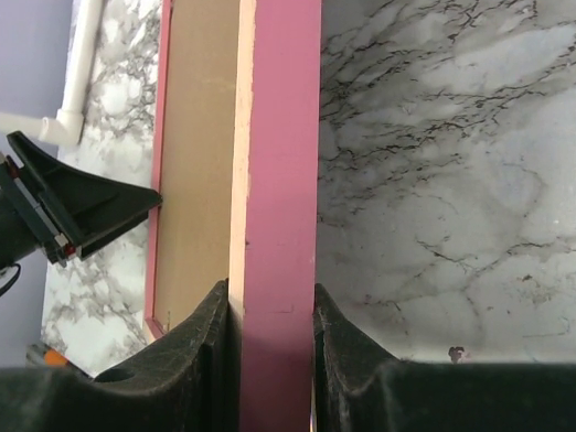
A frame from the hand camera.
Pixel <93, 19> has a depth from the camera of 59.2 centimeters.
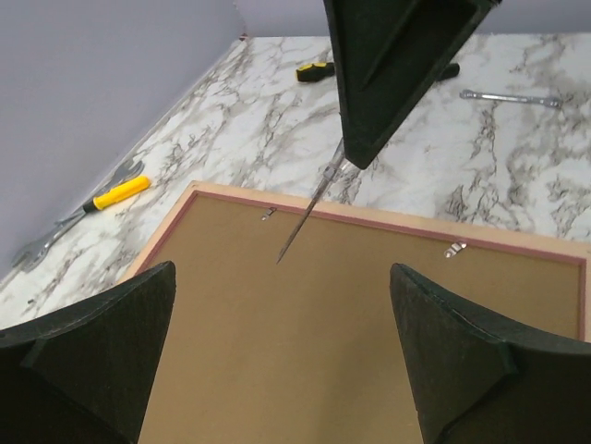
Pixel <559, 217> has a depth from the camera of 32.6 centimeters.
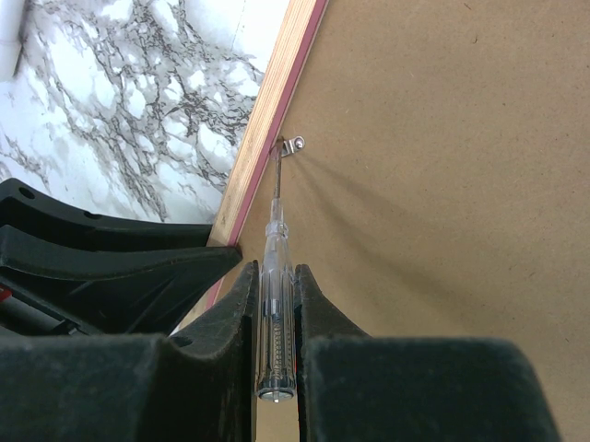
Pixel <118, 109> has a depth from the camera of 29.3 centimeters.
